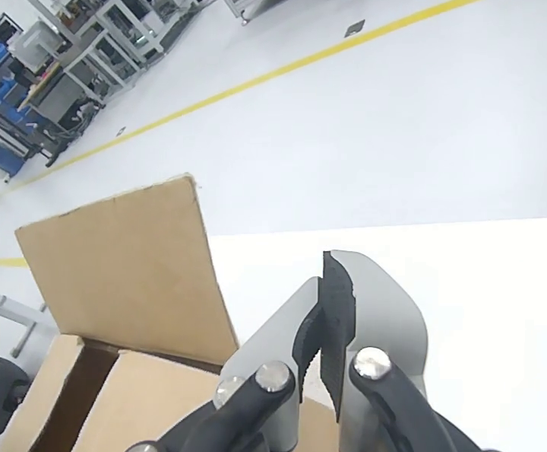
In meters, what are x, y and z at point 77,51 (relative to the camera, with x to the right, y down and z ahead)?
(-2.387, -2.088, 5.007)

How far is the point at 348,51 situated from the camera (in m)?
2.176

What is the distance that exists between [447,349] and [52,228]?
353 mm

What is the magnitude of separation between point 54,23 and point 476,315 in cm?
606.5

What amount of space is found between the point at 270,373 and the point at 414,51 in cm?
201.9

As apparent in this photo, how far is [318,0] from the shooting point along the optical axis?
291.6cm

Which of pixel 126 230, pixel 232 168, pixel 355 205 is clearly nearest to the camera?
pixel 126 230

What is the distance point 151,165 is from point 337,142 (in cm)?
172.2

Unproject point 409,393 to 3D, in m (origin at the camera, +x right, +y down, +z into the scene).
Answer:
(0.028, 0.036, 0.072)

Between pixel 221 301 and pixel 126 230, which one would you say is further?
pixel 126 230

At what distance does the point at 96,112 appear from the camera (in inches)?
204.87

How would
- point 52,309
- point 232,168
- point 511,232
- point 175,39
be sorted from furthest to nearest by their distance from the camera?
point 175,39, point 232,168, point 52,309, point 511,232

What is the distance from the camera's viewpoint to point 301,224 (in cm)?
154.3

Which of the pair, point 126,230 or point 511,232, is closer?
point 126,230

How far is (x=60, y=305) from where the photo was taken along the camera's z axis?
1.271 feet

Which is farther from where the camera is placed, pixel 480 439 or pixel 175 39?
pixel 175 39

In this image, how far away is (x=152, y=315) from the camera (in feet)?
0.883

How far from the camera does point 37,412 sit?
1.113 ft

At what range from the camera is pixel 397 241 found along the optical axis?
403 mm

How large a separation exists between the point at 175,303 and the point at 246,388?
17.6 cm

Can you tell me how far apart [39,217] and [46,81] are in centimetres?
203.7

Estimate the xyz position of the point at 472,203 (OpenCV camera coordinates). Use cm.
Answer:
(61.0, -7.3, 109.2)

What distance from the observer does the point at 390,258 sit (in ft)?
1.301
